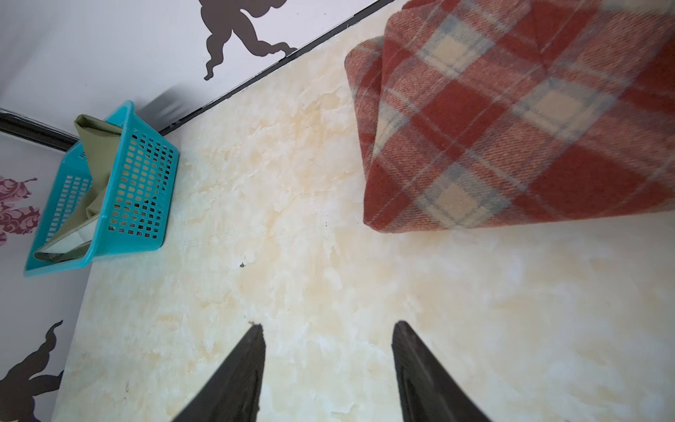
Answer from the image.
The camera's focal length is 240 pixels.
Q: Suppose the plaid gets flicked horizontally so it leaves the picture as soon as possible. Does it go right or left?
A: right
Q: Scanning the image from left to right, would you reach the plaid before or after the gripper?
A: after
